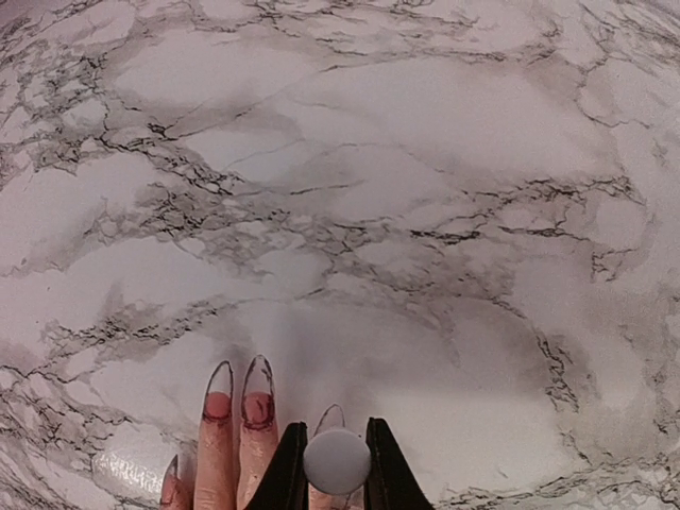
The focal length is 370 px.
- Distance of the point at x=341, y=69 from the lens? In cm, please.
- The camera is 17.1 cm from the point at x=341, y=69.
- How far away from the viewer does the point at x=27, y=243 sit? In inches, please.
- About 7.0 in from the camera.
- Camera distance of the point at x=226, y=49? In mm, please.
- Estimated at 181 mm.
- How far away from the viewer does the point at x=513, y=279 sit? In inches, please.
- It's roughly 5.7 in from the lens.
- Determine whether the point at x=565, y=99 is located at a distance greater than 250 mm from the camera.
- No
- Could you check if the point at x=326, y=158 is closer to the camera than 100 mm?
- No
